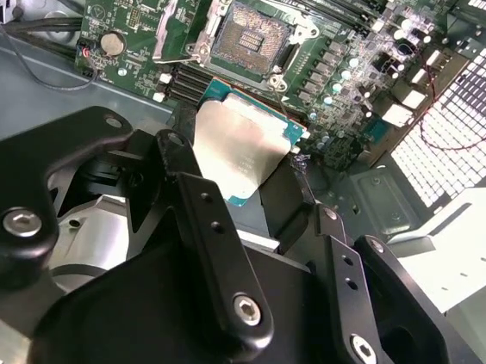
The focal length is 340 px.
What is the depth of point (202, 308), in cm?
6.4
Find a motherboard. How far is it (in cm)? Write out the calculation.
Position in the image: (314, 36)
Opposite edges: (77, 64), (445, 64)
Span in the image = 445 − 77 = 368 px
Physical span ≈ 33.1 cm
Depth = focal length × physical span ÷ span in the image = 340 × 33.1 ÷ 368 = 30.6 cm
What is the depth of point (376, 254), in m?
0.106
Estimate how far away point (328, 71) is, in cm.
31.6
